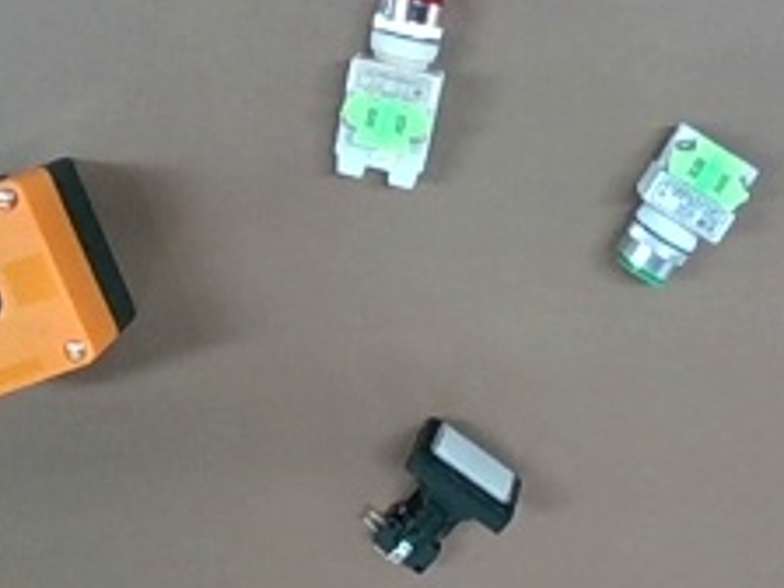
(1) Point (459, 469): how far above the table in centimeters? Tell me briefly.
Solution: Point (459, 469) is 2.7 cm above the table.
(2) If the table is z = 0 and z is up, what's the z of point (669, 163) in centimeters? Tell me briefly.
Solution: Measured up from the table, point (669, 163) is at 2.5 cm.
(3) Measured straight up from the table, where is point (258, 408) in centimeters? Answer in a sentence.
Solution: Relative to the table, the height of point (258, 408) is 0.0 cm.
